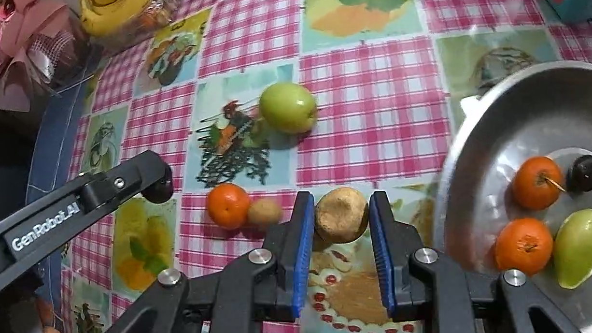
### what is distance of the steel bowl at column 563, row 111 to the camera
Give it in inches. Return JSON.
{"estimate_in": 7}

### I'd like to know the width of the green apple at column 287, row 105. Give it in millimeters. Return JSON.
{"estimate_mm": 46}

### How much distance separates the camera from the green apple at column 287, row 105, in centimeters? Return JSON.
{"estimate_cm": 21}

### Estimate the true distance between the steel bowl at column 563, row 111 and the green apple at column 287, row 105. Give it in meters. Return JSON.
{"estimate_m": 0.22}

